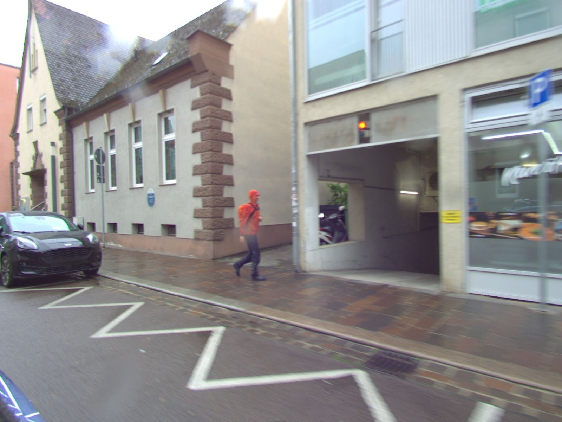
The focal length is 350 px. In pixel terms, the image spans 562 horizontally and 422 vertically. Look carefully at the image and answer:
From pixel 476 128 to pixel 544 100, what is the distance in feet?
3.31

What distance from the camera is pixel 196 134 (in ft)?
33.2

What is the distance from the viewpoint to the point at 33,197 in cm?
1931

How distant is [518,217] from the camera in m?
5.10

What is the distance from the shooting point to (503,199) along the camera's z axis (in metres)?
5.24

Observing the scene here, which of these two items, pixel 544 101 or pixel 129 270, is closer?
pixel 544 101

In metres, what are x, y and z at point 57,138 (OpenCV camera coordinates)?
(-10.66, -3.37, 16.72)

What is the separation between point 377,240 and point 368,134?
13.7 feet

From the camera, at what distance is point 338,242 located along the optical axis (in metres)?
8.91

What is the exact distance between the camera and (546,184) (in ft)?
16.2

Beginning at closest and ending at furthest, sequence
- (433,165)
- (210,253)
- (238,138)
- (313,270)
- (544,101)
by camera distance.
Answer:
(544,101) < (210,253) < (238,138) < (433,165) < (313,270)

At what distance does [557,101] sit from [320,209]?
14.2ft

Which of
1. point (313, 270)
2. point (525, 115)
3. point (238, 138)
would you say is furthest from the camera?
point (313, 270)

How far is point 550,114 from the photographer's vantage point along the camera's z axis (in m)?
4.45

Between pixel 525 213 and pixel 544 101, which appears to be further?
pixel 525 213

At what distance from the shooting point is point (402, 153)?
11.5m

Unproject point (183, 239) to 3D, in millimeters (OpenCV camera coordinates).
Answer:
(-2951, 834, 10645)

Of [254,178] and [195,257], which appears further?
[254,178]

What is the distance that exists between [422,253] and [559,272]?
8242 millimetres

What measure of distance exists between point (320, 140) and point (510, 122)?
337 centimetres

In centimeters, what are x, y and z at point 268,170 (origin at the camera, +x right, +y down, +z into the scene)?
(-42, -131, 1155)

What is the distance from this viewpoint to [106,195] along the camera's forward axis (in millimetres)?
14010

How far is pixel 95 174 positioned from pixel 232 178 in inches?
301
